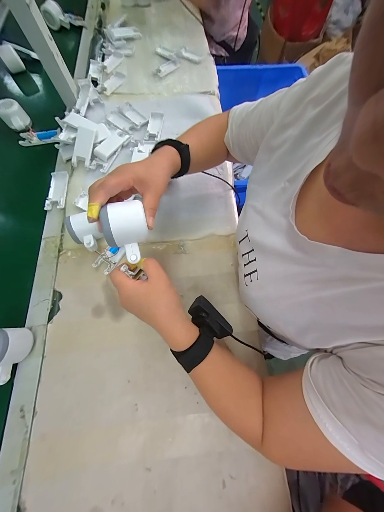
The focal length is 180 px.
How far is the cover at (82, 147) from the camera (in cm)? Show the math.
Opposite edges: (83, 126), (75, 167)
Physical size ~ 10.5 cm
Apparent size = sqrt((83 - 75)**2 + (167 - 126)**2) = 42 px
Depth = focal length * physical size / apparent size = 180 * 10.5 / 42 = 45.0 cm
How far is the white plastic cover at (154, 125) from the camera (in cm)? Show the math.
Opposite edges: (157, 112), (151, 141)
Physical size ~ 8.4 cm
Apparent size = sqrt((157 - 151)**2 + (141 - 112)**2) = 30 px
Depth = focal length * physical size / apparent size = 180 * 8.4 / 30 = 50.4 cm
